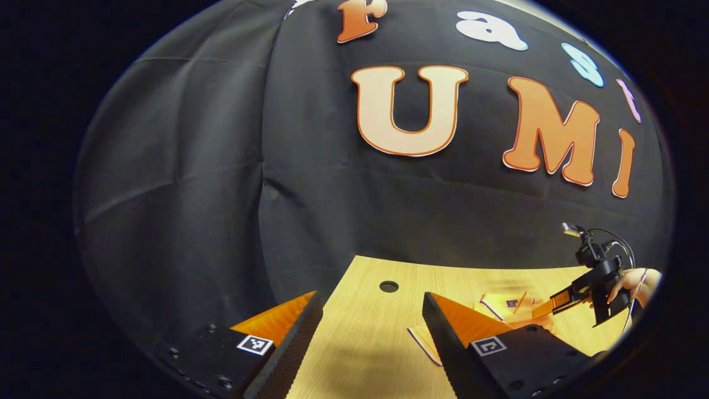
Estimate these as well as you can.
Between the point at x=268, y=270 and the point at x=502, y=104, the one that comes first in depth is the point at x=502, y=104.
The point at x=213, y=205 and the shirt at x=505, y=309 differ in depth, and the closer of them is the shirt at x=505, y=309.
Given the point at x=279, y=348 and the point at x=287, y=89, the farther one from the lens is the point at x=287, y=89.
Relative to the camera, the point at x=400, y=210 sits at a depth of 22 inches.
